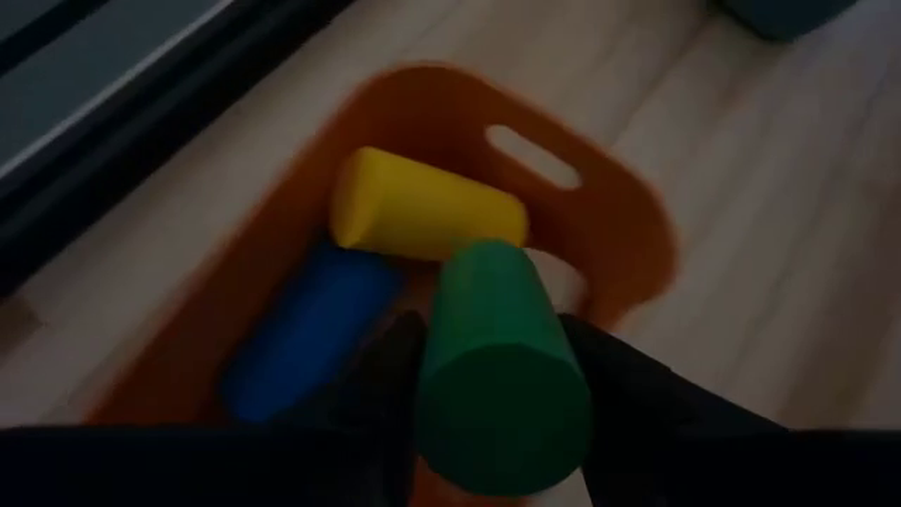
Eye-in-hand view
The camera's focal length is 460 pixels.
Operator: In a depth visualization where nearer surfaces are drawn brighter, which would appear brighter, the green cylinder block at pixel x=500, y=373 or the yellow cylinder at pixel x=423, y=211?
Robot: the green cylinder block
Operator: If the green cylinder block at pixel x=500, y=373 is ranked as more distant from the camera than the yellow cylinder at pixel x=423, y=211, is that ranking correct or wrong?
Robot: wrong
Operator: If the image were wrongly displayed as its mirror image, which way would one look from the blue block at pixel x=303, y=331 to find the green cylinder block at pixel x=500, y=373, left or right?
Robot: left
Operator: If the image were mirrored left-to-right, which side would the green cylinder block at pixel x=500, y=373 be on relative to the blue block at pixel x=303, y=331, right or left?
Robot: left
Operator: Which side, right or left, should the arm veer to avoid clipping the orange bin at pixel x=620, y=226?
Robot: left
